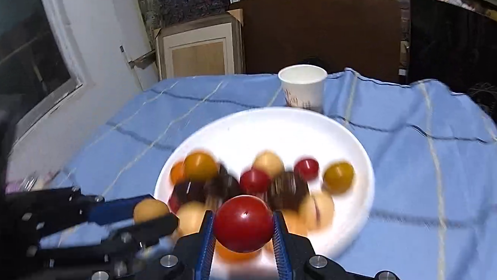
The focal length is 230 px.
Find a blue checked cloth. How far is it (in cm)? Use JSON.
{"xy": [431, 154], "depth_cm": 25.7}
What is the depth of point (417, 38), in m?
0.704
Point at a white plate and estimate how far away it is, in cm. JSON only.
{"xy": [294, 134], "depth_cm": 32.7}
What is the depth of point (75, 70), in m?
1.036
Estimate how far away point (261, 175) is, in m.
0.233
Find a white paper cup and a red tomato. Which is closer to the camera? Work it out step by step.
White paper cup: pixel (300, 81), depth ≈ 30.7 cm
Red tomato: pixel (243, 226), depth ≈ 10.6 cm
Compare the depths: 10.6 < 30.7
Closer: red tomato
